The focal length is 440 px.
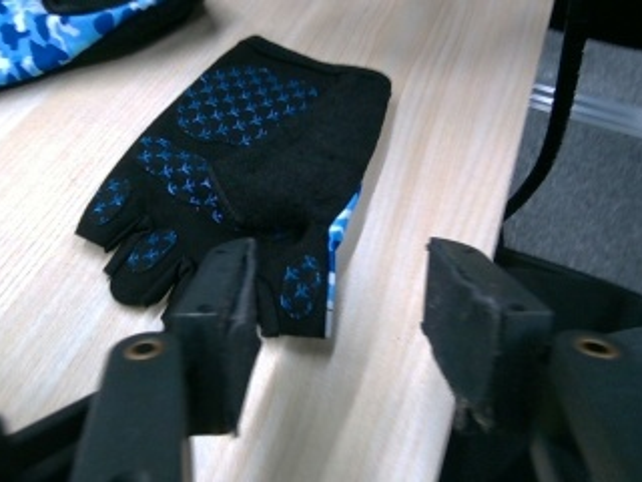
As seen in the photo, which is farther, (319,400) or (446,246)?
(319,400)

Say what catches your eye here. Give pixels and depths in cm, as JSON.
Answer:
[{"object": "black glove", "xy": [253, 171], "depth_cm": 15.0}, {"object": "blue camouflage glove", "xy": [33, 31], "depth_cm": 17.5}]

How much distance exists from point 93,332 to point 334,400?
0.077 m

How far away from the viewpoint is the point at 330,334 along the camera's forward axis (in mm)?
127

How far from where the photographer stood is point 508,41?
211 mm

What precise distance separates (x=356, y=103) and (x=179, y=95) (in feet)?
0.229

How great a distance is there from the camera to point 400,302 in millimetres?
143

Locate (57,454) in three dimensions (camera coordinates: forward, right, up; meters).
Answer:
(0.061, -0.038, -0.031)

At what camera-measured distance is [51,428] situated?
0.202 feet

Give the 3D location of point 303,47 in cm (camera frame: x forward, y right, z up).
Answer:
(20.3, -0.8, 9.0)

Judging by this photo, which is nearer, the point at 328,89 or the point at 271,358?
the point at 271,358

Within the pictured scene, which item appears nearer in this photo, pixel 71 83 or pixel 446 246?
pixel 446 246

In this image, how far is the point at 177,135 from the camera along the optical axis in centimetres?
15.8

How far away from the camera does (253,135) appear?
0.160 meters

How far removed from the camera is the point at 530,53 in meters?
0.208

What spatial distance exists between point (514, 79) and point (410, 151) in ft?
0.223

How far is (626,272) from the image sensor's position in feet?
3.019
